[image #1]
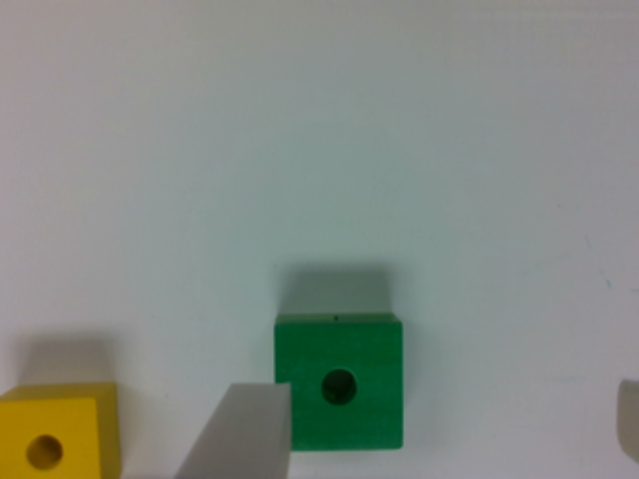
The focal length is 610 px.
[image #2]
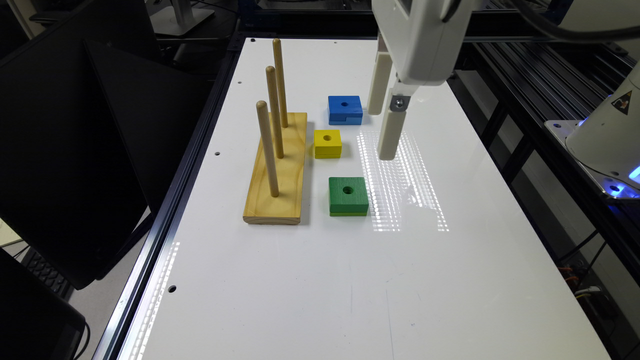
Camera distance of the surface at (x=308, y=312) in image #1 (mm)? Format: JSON {"answer_mm": 296}
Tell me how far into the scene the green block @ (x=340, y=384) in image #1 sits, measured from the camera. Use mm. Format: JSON {"answer_mm": 283}
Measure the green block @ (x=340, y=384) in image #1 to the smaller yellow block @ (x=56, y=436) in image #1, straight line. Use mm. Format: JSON {"answer_mm": 127}
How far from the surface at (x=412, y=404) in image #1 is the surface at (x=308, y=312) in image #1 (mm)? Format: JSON {"answer_mm": 68}
